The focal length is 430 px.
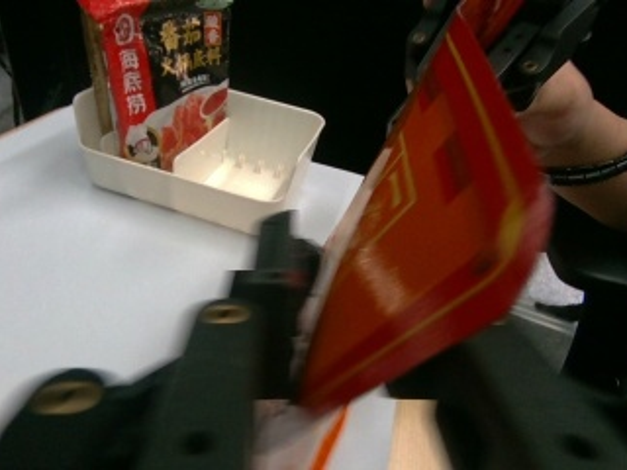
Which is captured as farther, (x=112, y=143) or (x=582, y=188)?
(x=112, y=143)

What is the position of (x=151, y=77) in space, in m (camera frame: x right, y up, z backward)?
(-0.153, 0.149, -0.393)

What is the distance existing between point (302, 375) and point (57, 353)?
10.80 inches

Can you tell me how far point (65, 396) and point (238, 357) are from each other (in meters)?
0.025

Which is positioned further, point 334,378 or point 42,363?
point 42,363

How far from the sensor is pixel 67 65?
1277mm

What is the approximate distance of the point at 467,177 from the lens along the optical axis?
0.209 feet

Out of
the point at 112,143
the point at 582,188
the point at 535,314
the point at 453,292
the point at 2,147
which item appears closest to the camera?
the point at 453,292

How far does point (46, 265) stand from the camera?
0.346 meters

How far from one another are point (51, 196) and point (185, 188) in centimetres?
14.4

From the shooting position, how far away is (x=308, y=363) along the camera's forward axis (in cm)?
8.6

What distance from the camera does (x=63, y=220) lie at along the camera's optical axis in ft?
1.295

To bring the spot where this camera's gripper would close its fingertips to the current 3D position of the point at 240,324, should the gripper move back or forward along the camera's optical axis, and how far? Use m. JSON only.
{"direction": "back", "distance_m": 0.042}

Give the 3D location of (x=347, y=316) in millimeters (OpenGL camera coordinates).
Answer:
(6, -15, -81)

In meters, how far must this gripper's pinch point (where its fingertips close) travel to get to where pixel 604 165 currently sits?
0.299

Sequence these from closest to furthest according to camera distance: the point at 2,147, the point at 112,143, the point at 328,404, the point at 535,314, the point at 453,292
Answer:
the point at 453,292, the point at 328,404, the point at 112,143, the point at 2,147, the point at 535,314

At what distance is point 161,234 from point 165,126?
11.0cm

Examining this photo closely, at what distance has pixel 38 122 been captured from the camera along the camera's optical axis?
1.728 feet

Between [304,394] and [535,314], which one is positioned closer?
[304,394]

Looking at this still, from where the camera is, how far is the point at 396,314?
68 mm

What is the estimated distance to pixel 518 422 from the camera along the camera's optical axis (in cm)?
5.3

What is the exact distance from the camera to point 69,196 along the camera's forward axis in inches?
16.69

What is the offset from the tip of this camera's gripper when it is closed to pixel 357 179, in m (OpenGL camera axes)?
(0.054, 0.081, -0.449)

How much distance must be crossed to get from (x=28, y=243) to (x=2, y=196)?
0.275ft

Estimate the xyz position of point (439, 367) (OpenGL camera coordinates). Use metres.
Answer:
(0.022, -0.023, -0.076)

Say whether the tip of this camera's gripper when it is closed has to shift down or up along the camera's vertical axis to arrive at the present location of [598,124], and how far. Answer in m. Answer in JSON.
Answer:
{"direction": "up", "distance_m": 0.080}

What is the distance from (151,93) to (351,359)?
1.299 feet
